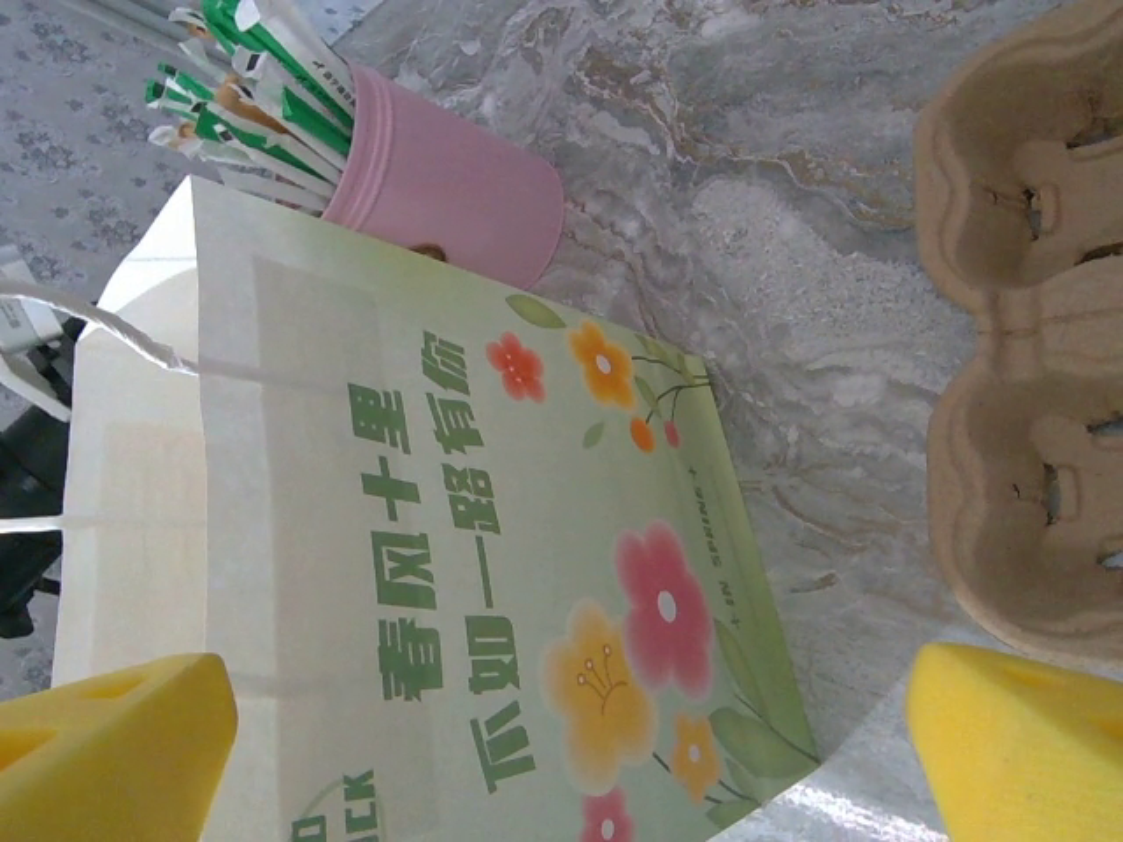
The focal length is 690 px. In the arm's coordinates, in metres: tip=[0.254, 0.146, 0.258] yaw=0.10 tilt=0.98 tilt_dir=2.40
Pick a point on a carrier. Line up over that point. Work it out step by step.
Carrier: pixel (1027, 351)
Going straight down, the gripper lands at: (973, 613)
Gap right in the picture ≈ 0.026 m
Gap up in the picture ≈ 0.087 m
Picture right, in the arm's axes = (cos(yaw), sin(yaw)) = (cos(0.10), sin(0.10)) = (0.995, 0.100)
Picture up, in the arm's axes = (-sin(yaw), cos(yaw)) = (-0.100, 0.995)
Move = gap right * picture right + gap up * picture up = 0.026 * (0.995, 0.100) + 0.087 * (-0.100, 0.995) = (0.017, 0.089) m
New position = tip + move = (0.254, 0.146) + (0.017, 0.089) = (0.271, 0.235) m
Length of the move = sqrt(0.017^2 + 0.089^2) = 0.091 m
Lined up already (within 0.02 m)? 0.091 >= 0.02, so no
